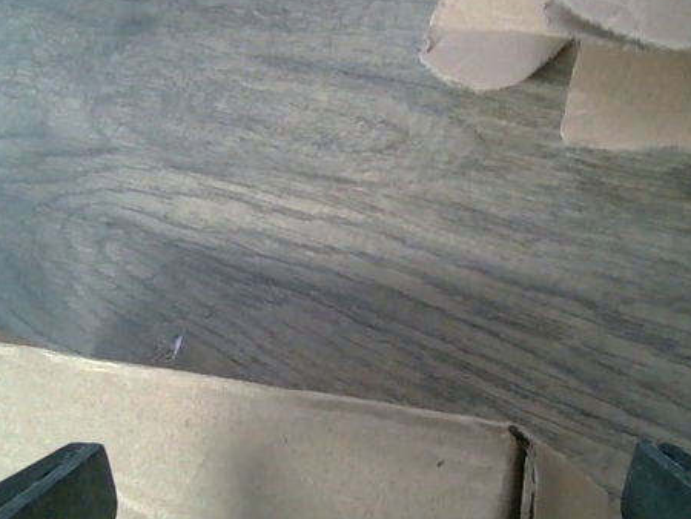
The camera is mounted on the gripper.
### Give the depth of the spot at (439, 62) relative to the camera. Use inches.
Its depth is about 8.3 in.

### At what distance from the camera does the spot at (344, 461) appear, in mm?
106 mm from the camera.

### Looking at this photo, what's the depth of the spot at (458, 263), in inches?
Somewhere near 8.1 in.

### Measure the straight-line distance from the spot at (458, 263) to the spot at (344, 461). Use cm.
That's roughly 11.3 cm.

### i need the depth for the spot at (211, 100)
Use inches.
Roughly 12.3 in from the viewpoint.

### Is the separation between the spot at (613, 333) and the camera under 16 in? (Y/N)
Y.

